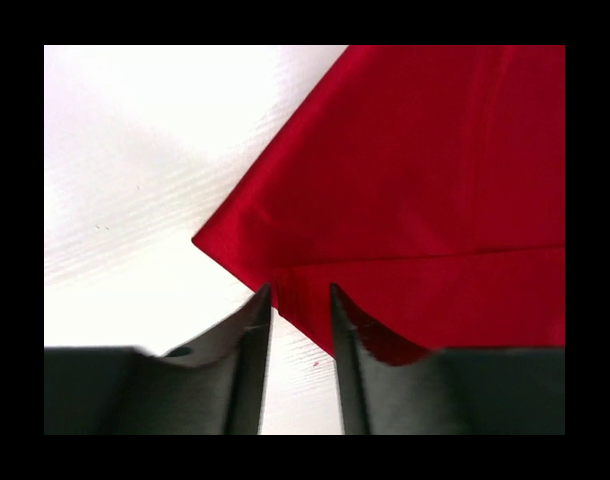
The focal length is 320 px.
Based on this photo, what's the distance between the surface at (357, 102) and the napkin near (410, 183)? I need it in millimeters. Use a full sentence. The distance from the surface at (357, 102) to the napkin near (410, 183) is 49 mm.
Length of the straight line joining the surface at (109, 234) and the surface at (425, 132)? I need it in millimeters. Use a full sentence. The Euclidean distance from the surface at (109, 234) to the surface at (425, 132) measures 176 mm.
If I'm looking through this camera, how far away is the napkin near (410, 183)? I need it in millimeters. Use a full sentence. The napkin near (410, 183) appears at a camera distance of 164 mm.
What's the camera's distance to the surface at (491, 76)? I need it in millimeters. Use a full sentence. In camera coordinates, the surface at (491, 76) has a depth of 152 mm.
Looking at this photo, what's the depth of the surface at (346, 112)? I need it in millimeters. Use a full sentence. The distance between the lens and the surface at (346, 112) is 156 mm.
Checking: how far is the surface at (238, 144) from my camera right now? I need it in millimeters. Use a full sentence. The surface at (238, 144) appears at a camera distance of 162 mm.
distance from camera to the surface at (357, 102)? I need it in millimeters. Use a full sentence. The range from the camera to the surface at (357, 102) is 155 mm.
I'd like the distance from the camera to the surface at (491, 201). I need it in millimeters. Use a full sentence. The photo places the surface at (491, 201) at a depth of 170 mm.
